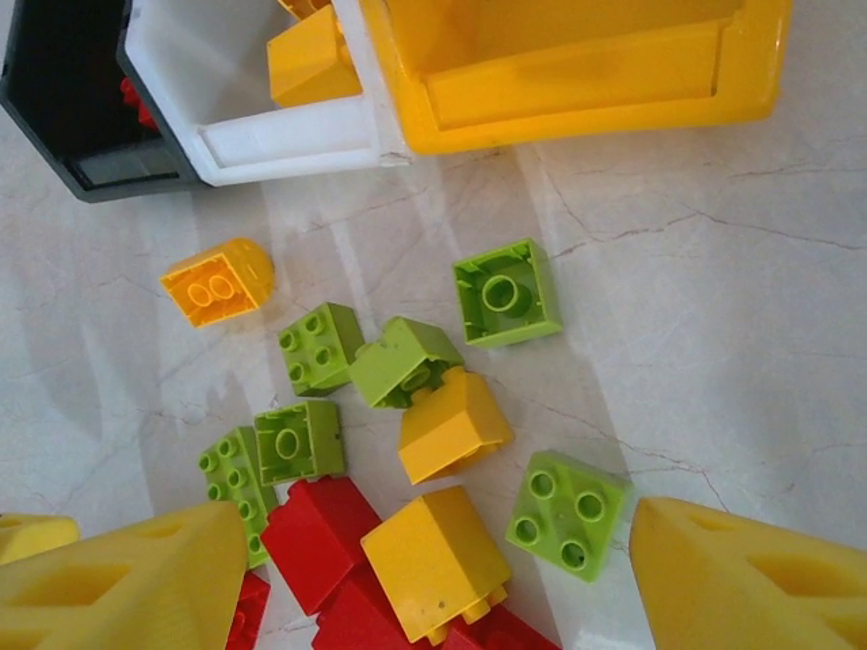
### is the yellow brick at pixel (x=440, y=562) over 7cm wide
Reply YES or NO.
NO.

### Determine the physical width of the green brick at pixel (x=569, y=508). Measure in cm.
The green brick at pixel (x=569, y=508): about 3.2cm.

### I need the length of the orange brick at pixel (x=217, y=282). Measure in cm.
It comes to about 5.5cm.

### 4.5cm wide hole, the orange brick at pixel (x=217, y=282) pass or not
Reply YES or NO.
YES.

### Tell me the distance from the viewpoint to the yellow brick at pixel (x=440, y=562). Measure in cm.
Roughly 17.7cm.

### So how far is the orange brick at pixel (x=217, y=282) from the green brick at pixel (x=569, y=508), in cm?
It's about 19.2cm.

